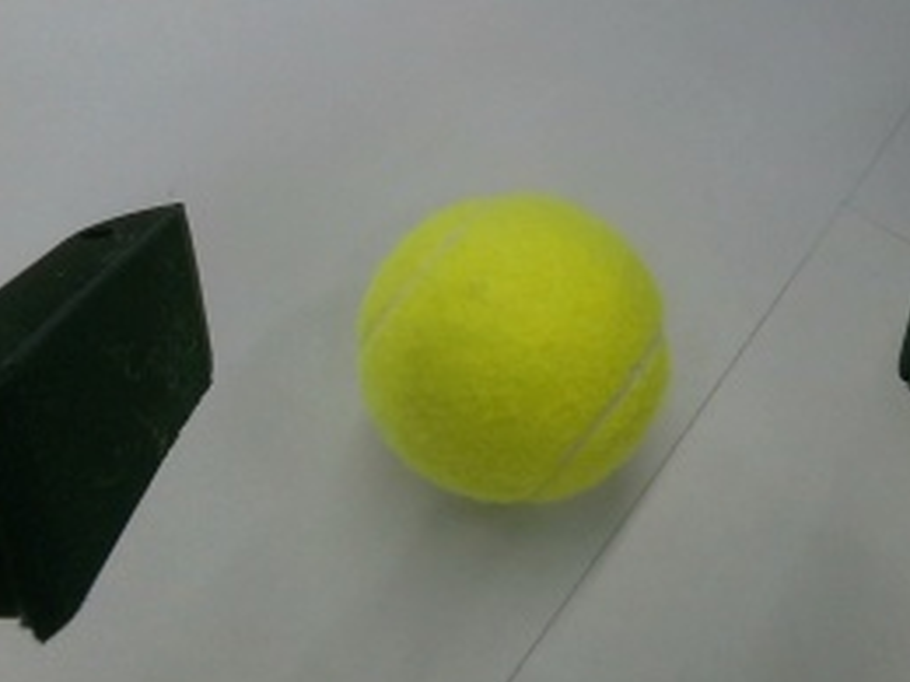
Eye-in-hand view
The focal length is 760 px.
The estimated width of the tennis ball at (516, 365) is 60 mm.
